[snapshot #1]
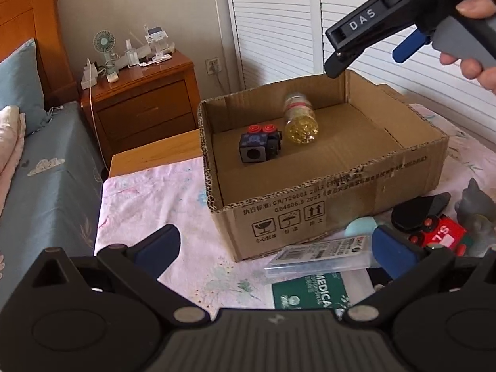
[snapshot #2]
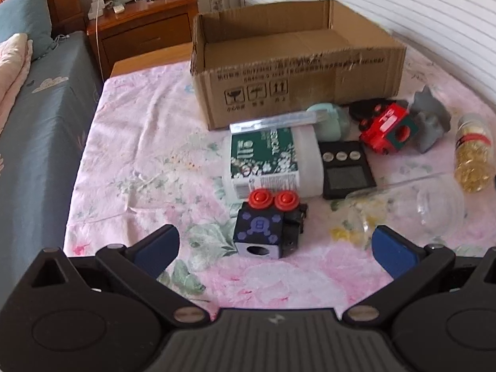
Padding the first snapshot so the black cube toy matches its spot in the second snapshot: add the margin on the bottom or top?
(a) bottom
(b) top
(b)
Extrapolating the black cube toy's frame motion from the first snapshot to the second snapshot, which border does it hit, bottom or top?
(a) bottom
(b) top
(a)
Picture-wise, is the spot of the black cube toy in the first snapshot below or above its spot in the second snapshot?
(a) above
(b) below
(a)
